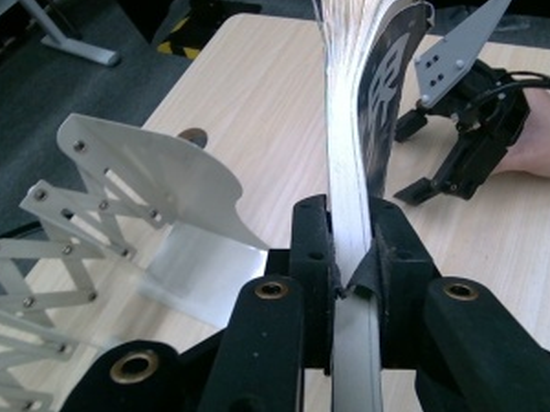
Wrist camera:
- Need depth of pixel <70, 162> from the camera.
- about 1.542 m
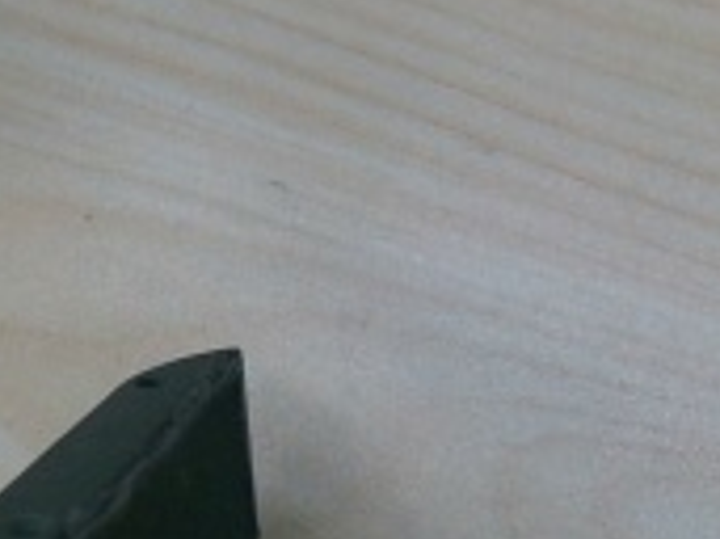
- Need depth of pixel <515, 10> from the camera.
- about 0.146 m
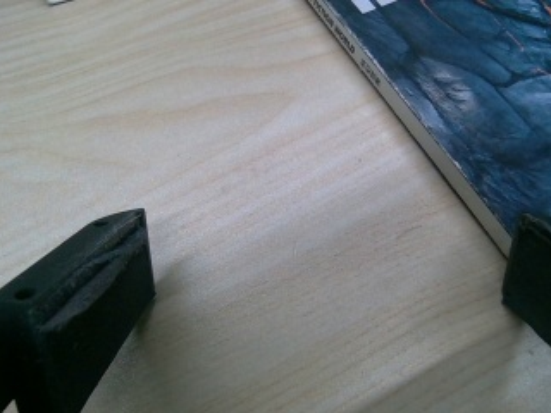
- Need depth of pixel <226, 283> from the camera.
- about 0.098 m
